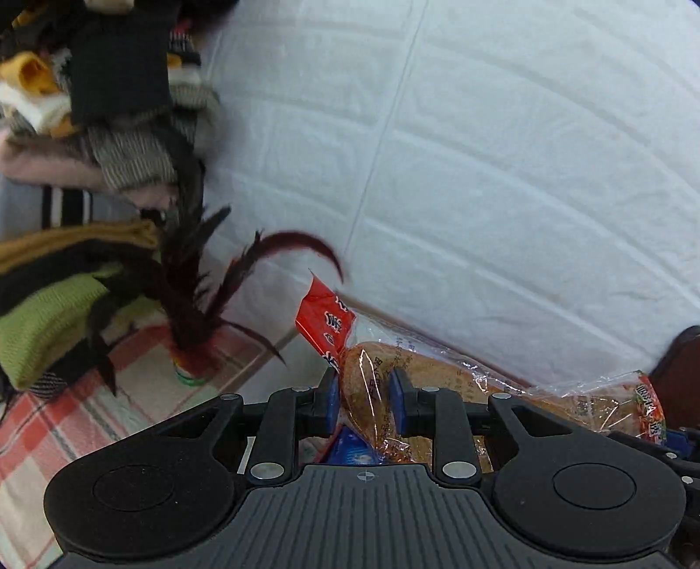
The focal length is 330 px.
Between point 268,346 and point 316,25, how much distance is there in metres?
0.269

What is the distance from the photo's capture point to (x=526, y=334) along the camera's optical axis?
0.258 metres

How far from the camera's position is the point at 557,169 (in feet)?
0.642

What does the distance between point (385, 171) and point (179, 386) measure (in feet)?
0.927

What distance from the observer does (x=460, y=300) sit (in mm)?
269

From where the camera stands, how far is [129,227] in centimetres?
25.6

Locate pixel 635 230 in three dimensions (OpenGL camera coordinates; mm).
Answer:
(213, 52, -186)

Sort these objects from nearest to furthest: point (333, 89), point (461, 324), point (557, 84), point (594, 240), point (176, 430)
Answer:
point (176, 430) < point (557, 84) < point (594, 240) < point (333, 89) < point (461, 324)

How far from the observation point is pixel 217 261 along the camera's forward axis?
348 mm

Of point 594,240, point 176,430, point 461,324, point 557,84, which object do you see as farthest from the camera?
point 461,324

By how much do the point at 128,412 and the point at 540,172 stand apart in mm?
411

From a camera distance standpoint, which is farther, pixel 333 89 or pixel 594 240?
pixel 333 89

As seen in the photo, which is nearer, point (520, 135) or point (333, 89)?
point (520, 135)

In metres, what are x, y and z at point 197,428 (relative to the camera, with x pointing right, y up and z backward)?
(-0.046, -0.036, -0.076)

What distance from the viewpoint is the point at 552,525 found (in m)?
0.039

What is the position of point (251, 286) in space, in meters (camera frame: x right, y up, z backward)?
(-0.124, 0.012, -0.344)

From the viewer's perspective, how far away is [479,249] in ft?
0.804

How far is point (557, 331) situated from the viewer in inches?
9.67

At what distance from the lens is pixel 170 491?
0.155 feet

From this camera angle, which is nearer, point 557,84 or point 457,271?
point 557,84

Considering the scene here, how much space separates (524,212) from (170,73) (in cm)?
31.4

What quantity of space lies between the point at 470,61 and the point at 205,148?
0.236 m

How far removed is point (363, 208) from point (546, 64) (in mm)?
193
